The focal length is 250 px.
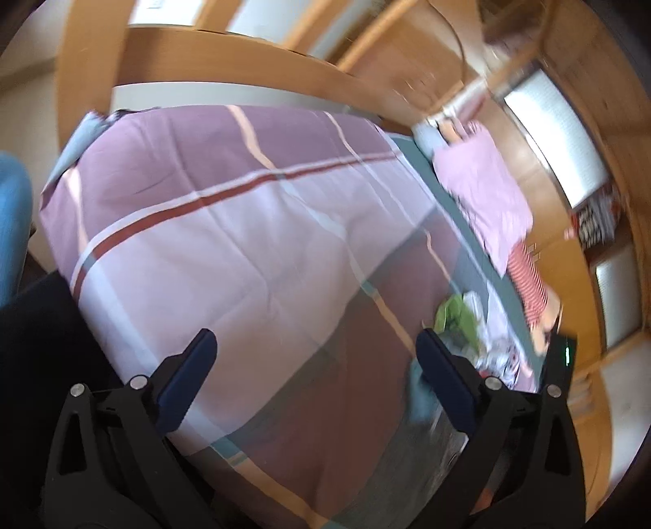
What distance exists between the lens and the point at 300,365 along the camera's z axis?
0.174 m

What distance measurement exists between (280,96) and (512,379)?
1.888 ft

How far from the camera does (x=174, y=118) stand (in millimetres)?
188

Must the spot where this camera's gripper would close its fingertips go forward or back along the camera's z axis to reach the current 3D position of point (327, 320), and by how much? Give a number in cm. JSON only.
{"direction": "forward", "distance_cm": 7.6}

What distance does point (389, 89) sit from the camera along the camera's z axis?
484 millimetres

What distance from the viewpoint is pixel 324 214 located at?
10.57 inches

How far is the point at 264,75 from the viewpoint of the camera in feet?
0.897

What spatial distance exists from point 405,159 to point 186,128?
21.61 inches

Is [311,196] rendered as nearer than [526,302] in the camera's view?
Yes

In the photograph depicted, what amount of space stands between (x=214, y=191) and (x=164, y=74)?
166mm

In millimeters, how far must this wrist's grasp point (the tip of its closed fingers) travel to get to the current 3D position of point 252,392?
67

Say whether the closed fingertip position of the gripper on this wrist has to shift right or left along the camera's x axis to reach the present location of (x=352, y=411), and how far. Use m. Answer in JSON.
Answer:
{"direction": "right", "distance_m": 0.031}

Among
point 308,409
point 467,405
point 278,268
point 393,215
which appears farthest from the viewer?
point 393,215

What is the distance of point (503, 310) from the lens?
565 mm

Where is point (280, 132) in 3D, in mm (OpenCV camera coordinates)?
(-45, -167, 290)

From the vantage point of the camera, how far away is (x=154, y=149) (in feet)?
0.551

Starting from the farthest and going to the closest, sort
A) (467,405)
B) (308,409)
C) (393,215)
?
1. (393,215)
2. (308,409)
3. (467,405)

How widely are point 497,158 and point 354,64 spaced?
0.783m

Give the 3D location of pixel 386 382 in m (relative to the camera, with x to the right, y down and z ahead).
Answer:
(0.068, 0.115, 0.212)

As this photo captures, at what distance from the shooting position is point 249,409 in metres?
0.138

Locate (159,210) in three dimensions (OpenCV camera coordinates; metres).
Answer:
(-0.118, -0.038, 0.159)

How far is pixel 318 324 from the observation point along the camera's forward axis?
0.199 metres

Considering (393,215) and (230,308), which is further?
(393,215)

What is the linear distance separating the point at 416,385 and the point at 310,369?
0.139 metres

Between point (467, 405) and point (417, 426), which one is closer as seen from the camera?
point (467, 405)

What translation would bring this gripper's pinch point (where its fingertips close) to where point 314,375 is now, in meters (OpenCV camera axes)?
(0.000, 0.052, 0.045)

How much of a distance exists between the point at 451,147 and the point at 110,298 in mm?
912
